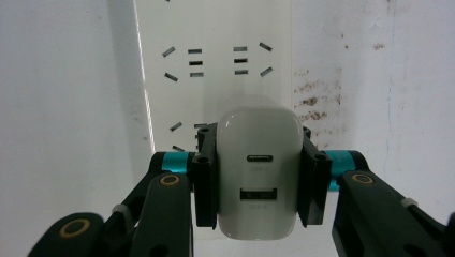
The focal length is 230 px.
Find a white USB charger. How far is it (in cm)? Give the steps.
Location: (258, 171)
Endpoints: (220, 173), (297, 173)
Span in the image = 297 − 220 = 77 px
Real span ≈ 2.9 cm
Depth = focal length × real span / span in the image = 230 × 2.9 / 77 = 8.7 cm
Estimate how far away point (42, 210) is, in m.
0.171
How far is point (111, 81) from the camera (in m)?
0.157
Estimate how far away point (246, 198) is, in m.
0.088
